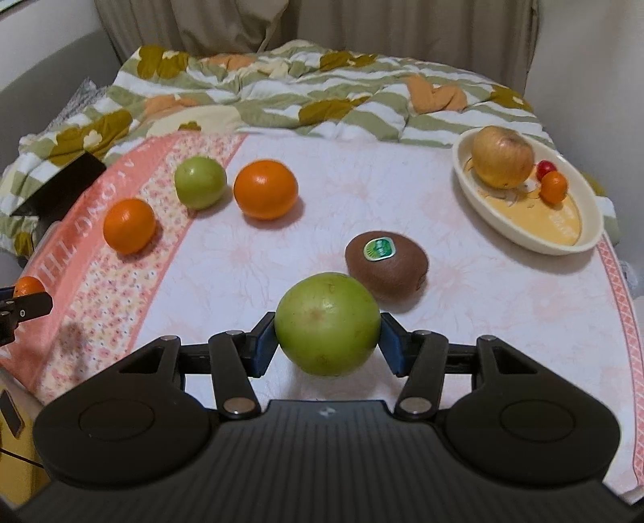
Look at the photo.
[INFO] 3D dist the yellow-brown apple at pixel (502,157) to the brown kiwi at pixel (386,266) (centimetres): 17.4
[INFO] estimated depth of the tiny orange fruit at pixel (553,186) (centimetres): 26.2
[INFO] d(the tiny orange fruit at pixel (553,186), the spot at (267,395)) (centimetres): 34.9
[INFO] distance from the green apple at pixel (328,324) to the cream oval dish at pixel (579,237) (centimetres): 30.9
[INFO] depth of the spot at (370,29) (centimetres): 109.3
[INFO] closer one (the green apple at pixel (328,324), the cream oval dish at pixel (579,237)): green apple
